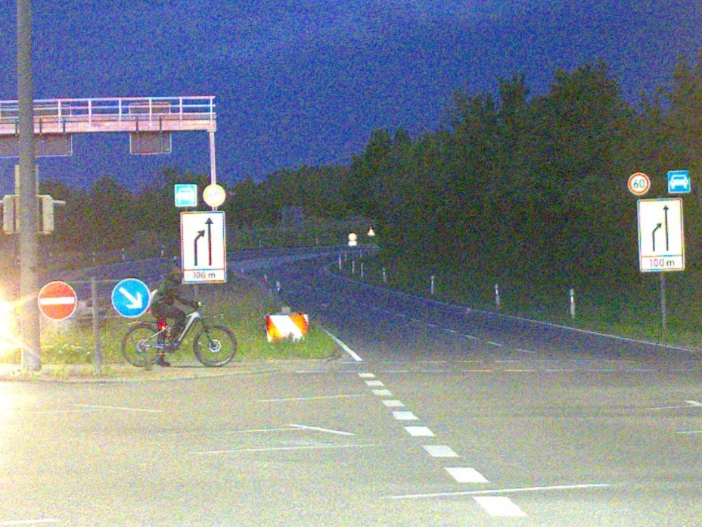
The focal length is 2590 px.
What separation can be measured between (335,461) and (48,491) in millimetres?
3733

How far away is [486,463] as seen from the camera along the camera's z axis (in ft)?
73.0

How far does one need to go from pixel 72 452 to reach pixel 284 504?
19.6ft

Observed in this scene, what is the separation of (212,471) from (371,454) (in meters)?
2.61

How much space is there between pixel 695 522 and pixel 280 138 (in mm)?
56682

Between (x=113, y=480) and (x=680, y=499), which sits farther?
(x=113, y=480)

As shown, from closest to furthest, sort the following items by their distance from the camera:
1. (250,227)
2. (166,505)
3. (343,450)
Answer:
(166,505), (343,450), (250,227)

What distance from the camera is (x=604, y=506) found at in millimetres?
18020

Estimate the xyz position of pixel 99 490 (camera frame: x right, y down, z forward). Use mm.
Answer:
(-1879, 1679, 19275)

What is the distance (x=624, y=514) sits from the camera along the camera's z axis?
17.4 metres

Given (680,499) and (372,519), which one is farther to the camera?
(680,499)

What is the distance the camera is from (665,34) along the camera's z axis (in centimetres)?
7232

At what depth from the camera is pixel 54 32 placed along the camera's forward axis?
42.3 m

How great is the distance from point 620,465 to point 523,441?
3.09 metres

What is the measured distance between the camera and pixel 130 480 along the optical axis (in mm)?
20099

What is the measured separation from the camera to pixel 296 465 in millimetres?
21896

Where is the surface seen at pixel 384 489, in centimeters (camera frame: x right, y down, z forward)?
(25, 169, 1948)

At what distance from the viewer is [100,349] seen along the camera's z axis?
47136 millimetres

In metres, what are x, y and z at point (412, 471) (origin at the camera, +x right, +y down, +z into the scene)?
(0.50, 1.68, 21.10)

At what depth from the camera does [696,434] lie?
26240mm

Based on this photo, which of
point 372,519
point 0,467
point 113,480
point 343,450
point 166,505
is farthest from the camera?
point 343,450

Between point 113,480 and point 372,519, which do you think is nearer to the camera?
point 372,519

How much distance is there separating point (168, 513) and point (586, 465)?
571cm
